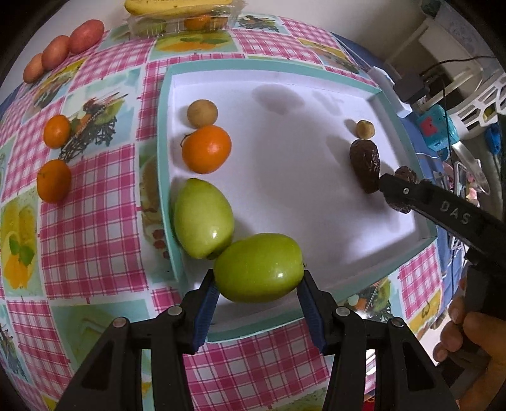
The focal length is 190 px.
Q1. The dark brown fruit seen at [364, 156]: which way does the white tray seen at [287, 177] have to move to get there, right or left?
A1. Right.

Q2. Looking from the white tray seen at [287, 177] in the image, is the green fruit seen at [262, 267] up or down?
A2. Down.

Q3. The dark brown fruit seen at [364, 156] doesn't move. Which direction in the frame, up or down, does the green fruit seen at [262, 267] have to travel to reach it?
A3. Up.

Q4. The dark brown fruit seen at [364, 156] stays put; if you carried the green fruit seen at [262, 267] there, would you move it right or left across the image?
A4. Right.

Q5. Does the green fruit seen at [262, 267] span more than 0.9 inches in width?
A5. Yes.

